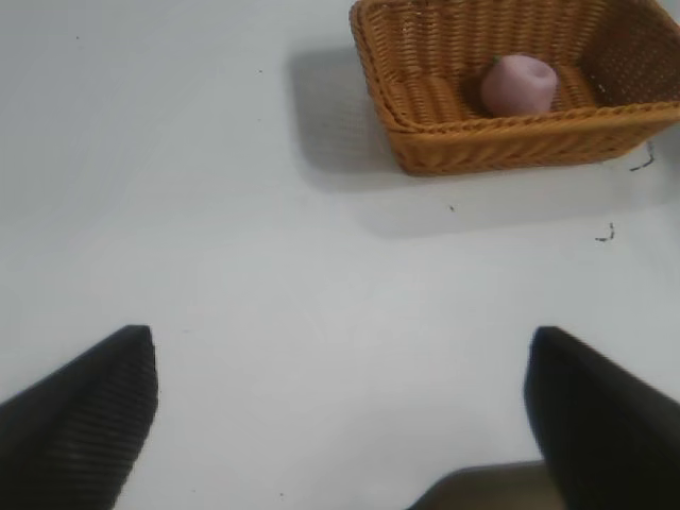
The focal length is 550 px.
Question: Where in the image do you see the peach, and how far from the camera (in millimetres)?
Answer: (x=516, y=85), 441 mm

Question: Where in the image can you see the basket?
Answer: (x=478, y=137)

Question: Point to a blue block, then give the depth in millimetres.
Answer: Blue block not found.

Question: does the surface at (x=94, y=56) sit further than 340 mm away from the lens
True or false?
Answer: True.

